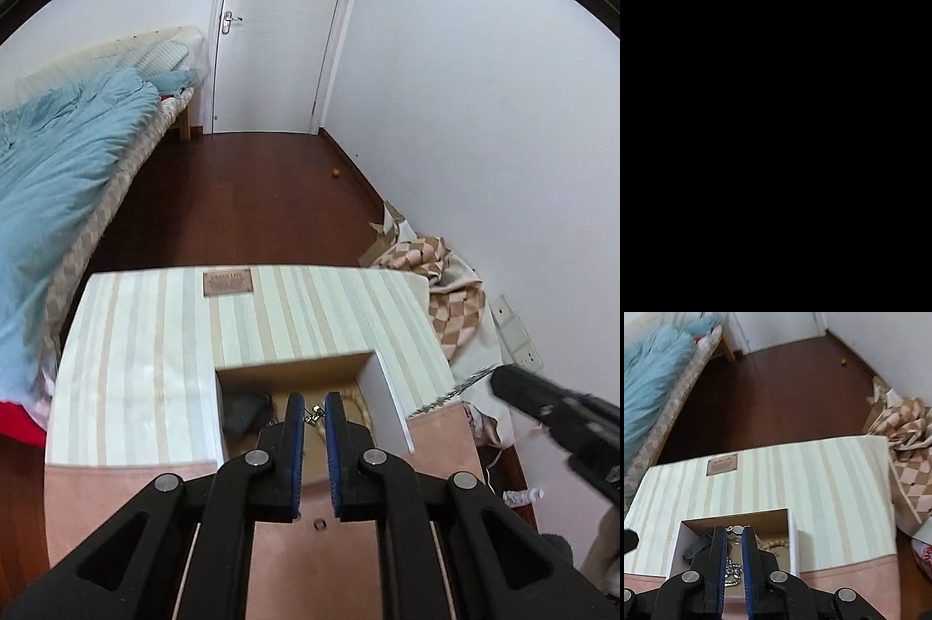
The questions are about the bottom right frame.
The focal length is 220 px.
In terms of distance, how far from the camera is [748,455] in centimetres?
48.6

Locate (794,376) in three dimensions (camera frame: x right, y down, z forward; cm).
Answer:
(14.8, -67.4, 160.1)

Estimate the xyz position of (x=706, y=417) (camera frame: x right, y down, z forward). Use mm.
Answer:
(-502, -350, 1509)

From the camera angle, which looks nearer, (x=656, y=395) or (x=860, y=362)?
(x=656, y=395)

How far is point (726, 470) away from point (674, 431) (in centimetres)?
124.6

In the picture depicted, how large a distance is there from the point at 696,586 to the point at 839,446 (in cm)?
41.6

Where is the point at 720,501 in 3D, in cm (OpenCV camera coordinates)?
(-11.1, 7.1, 42.0)

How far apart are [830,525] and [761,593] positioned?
0.292m

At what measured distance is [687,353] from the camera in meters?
1.058

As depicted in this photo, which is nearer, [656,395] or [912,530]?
[912,530]

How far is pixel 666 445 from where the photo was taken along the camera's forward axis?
141.2cm

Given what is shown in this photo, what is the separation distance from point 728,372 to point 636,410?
5.027 ft

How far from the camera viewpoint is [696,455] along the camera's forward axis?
1.260 m

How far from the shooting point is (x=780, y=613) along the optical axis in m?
0.060

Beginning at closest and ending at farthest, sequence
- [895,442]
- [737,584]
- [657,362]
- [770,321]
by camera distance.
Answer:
[737,584] < [895,442] < [657,362] < [770,321]

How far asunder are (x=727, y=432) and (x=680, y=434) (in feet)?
1.292

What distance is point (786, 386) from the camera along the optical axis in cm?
152.4

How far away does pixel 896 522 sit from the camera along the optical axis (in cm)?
67.8

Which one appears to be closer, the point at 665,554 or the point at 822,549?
the point at 822,549

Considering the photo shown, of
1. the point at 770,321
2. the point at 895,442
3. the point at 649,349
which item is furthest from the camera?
the point at 770,321

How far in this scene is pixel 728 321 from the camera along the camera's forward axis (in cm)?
189.2

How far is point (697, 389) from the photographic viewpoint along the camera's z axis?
1904 mm

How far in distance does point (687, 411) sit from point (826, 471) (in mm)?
1568
